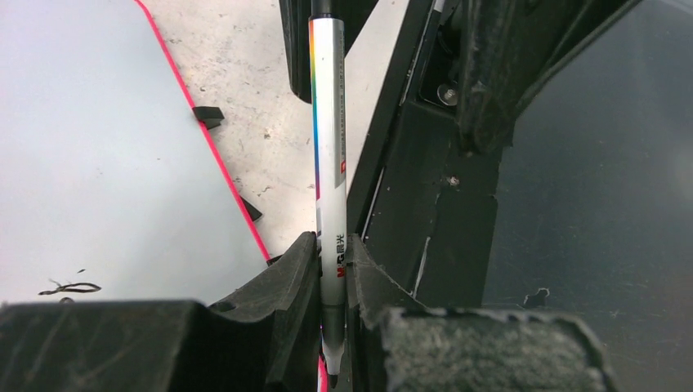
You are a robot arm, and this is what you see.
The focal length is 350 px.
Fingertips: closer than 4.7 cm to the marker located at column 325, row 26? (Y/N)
N
